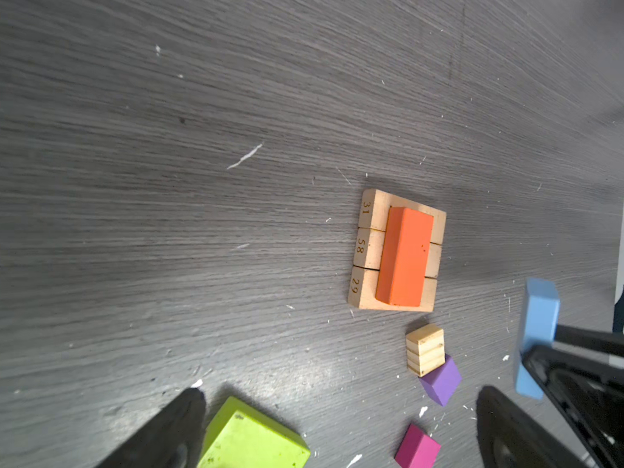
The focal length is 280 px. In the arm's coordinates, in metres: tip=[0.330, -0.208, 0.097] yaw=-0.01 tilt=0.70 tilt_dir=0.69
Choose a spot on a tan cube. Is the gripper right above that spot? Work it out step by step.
Tan cube: pixel (425, 349)
Spot straight below the gripper: (253, 332)
Offset right in the image ~ 0.132 m
Offset up in the image ~ -0.033 m
Image right, in the arm's axes = (cos(yaw), sin(yaw)) = (cos(-0.01), sin(-0.01)) = (1.000, -0.010)
Image up, in the arm's axes = (-sin(yaw), cos(yaw)) = (0.010, 1.000)
Move = offset right * image right + offset up * image up = 0.132 * (1.000, -0.010) + (-0.033) * (0.010, 1.000) = (0.132, -0.034) m
New position = tip + move = (0.330, -0.208) + (0.132, -0.034) = (0.462, -0.242) m
Length of the move = sqrt(0.132**2 + (-0.034)**2) = 0.136 m
Lined up (within 0.02 m)? 0.136 >= 0.02, so no
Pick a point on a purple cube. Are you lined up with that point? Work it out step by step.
Purple cube: pixel (442, 380)
Spot straight below the gripper: (253, 332)
Offset right in the image ~ 0.153 m
Offset up in the image ~ -0.061 m
Image right, in the arm's axes = (cos(yaw), sin(yaw)) = (cos(-0.01), sin(-0.01)) = (1.000, -0.010)
Image up, in the arm's axes = (-sin(yaw), cos(yaw)) = (0.010, 1.000)
Move = offset right * image right + offset up * image up = 0.153 * (1.000, -0.010) + (-0.061) * (0.010, 1.000) = (0.152, -0.063) m
New position = tip + move = (0.330, -0.208) + (0.152, -0.063) = (0.482, -0.271) m
Length of the move = sqrt(0.152**2 + (-0.063)**2) = 0.165 m
Lined up (within 0.02 m)? 0.165 >= 0.02, so no
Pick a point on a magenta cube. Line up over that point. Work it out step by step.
Magenta cube: pixel (417, 451)
Spot straight below the gripper: (253, 332)
Offset right in the image ~ 0.127 m
Offset up in the image ~ -0.111 m
Image right, in the arm's axes = (cos(yaw), sin(yaw)) = (cos(-0.01), sin(-0.01)) = (1.000, -0.010)
Image up, in the arm's axes = (-sin(yaw), cos(yaw)) = (0.010, 1.000)
Move = offset right * image right + offset up * image up = 0.127 * (1.000, -0.010) + (-0.111) * (0.010, 1.000) = (0.126, -0.112) m
New position = tip + move = (0.330, -0.208) + (0.126, -0.112) = (0.456, -0.320) m
Length of the move = sqrt(0.126**2 + (-0.112)**2) = 0.169 m
Lined up before the move (within 0.02 m)? 0.169 >= 0.02, so no
